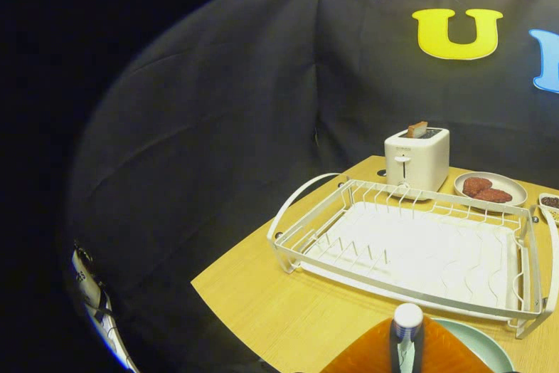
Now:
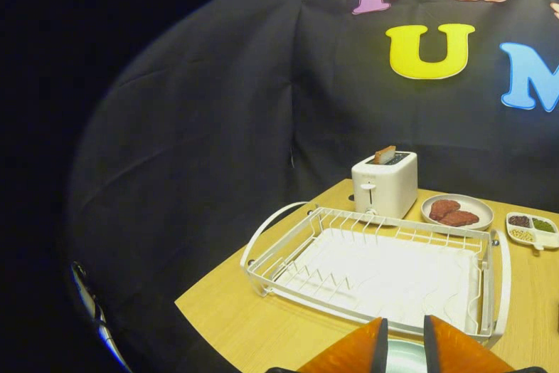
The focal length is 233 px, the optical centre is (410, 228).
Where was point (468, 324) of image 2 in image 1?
[511, 301]
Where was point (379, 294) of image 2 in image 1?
[417, 270]
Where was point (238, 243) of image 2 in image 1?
[262, 219]
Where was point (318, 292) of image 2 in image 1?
[350, 267]
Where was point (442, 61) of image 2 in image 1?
[472, 43]
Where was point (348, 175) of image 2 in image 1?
[377, 151]
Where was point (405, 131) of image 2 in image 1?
[435, 109]
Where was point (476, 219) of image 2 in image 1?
[509, 198]
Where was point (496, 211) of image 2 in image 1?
[529, 191]
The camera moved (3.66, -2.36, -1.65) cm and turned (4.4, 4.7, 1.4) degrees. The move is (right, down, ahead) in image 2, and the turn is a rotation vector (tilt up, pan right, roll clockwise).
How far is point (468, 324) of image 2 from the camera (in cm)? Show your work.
Match in image 1: (511, 301)
Lens distortion: too large to triangulate
Estimated depth ≈ 33.2 cm
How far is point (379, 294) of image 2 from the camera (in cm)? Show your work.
Match in image 1: (417, 270)
Lens distortion: too large to triangulate
Estimated depth ≈ 39.3 cm
